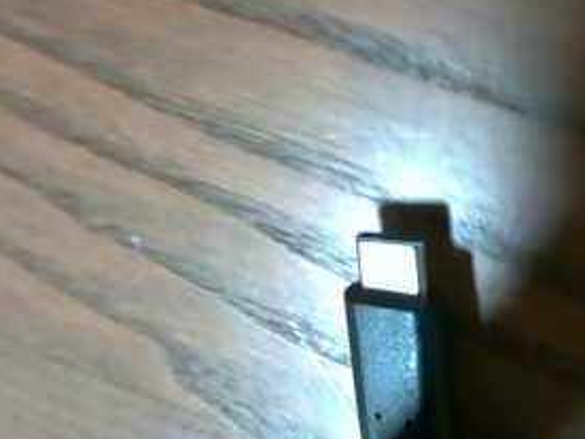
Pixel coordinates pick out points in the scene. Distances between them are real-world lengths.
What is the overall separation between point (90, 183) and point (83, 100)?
11 millimetres

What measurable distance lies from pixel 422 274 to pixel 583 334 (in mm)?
19

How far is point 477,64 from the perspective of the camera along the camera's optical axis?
65 mm

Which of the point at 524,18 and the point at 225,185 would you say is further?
the point at 225,185

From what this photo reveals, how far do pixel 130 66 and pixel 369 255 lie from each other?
0.04 m

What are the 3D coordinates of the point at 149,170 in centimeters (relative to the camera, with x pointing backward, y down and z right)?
(-9.0, -0.6, -1.7)

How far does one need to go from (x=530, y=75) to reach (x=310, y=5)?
0.02 m

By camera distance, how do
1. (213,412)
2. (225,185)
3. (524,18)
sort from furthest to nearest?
1. (213,412)
2. (225,185)
3. (524,18)

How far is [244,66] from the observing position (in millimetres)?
77

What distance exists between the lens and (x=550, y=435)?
0.08 meters

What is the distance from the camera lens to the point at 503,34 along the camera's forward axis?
0.206ft

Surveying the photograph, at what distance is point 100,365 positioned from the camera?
11.3 centimetres

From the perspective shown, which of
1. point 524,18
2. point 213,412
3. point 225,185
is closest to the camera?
point 524,18

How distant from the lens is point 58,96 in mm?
91

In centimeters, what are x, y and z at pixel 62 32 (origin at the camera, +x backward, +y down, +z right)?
(-8.7, -2.2, -2.6)

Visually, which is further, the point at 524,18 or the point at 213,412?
the point at 213,412

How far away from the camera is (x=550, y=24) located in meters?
0.06

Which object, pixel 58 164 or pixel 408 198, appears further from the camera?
pixel 58 164

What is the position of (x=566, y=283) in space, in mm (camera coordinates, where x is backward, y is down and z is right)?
(-70, 7, 29)

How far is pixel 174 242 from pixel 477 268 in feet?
0.13

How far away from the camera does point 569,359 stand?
74 mm

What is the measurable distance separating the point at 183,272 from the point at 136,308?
0.01 meters

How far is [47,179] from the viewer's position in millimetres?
99
